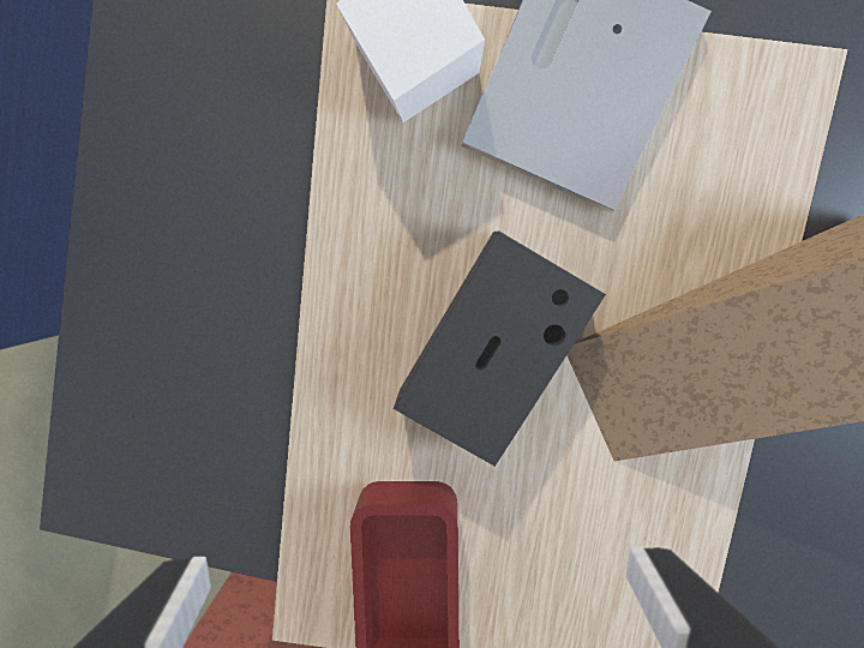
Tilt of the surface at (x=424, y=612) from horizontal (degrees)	0
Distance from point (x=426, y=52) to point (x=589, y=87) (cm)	8.5
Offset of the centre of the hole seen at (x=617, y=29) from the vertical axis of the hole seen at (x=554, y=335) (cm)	14.6
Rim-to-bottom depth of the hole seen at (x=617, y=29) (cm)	0.5
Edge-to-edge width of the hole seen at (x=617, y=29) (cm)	0.5
